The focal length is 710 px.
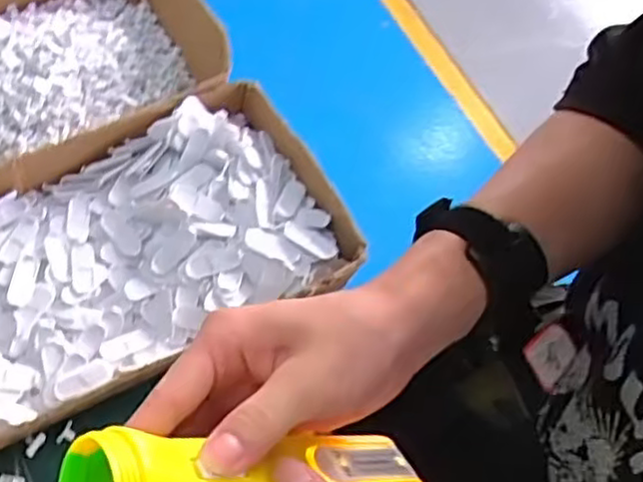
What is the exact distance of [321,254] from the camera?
0.635 m

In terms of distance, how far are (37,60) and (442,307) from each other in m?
0.490

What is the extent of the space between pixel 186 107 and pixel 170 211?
0.101 metres

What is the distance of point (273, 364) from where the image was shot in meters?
0.301

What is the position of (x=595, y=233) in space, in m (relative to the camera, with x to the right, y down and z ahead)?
(0.131, -0.004, 0.395)

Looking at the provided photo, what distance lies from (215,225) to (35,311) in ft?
0.576

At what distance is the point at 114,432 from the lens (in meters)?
0.250

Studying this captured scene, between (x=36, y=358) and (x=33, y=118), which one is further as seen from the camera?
(x=33, y=118)

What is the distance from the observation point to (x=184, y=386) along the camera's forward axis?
0.287m

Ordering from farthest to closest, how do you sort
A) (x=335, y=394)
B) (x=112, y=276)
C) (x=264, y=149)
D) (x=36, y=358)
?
(x=264, y=149) → (x=112, y=276) → (x=36, y=358) → (x=335, y=394)

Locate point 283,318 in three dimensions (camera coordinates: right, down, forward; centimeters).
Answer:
(-1.8, 3.3, 30.1)

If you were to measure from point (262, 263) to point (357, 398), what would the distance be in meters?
0.326

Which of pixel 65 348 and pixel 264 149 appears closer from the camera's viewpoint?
pixel 65 348

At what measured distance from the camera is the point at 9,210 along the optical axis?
1.974ft

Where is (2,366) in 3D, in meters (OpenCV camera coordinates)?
(-0.263, 0.104, 0.540)

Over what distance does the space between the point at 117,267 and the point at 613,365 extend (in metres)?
0.391

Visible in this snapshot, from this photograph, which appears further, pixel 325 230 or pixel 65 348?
pixel 325 230

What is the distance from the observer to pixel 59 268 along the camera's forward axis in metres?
0.584

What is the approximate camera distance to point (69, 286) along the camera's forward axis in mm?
582

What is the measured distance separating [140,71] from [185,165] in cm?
14.0

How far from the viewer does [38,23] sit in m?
0.681

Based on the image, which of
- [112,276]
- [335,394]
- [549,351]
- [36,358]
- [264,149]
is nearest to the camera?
[335,394]

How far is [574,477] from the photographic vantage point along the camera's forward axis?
433 mm
